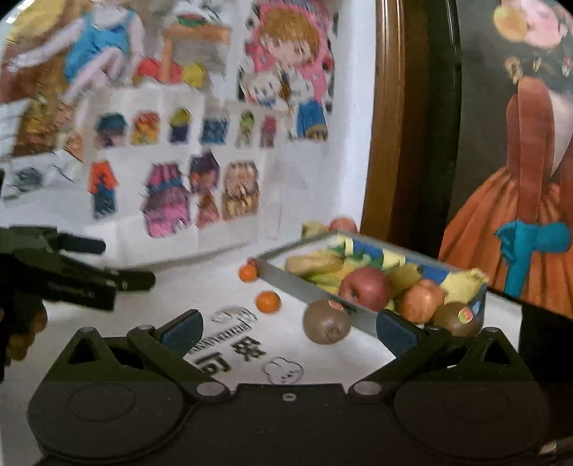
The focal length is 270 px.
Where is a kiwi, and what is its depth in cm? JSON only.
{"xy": [327, 322], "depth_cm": 29.3}
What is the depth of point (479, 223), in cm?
63.4
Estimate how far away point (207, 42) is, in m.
0.32
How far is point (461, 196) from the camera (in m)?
0.66
